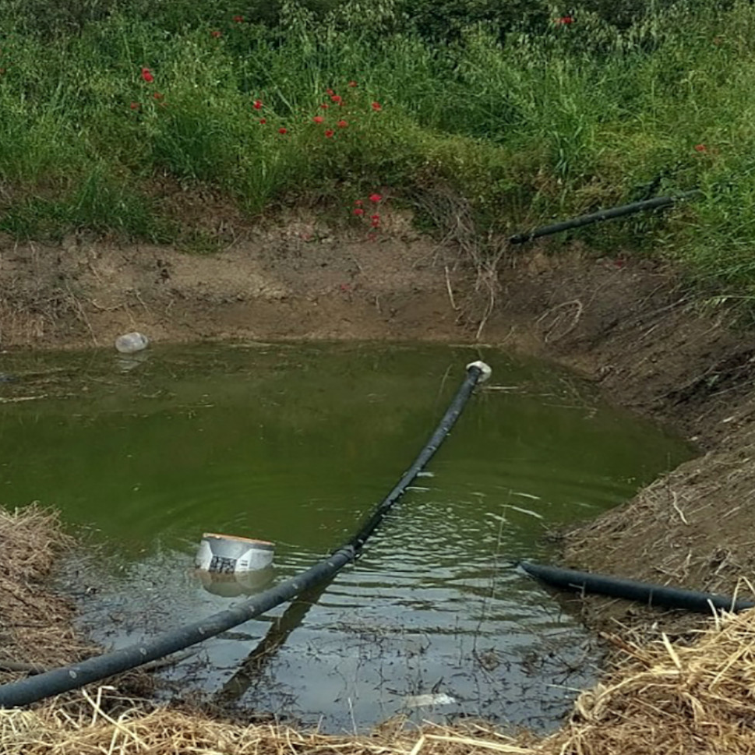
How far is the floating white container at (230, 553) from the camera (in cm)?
597.3
